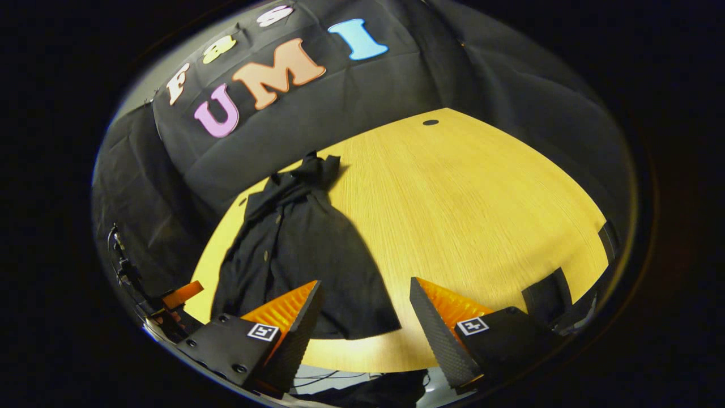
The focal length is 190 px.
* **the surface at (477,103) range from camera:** 556 millimetres
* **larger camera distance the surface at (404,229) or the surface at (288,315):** The surface at (404,229)
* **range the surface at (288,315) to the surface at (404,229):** 195 millimetres
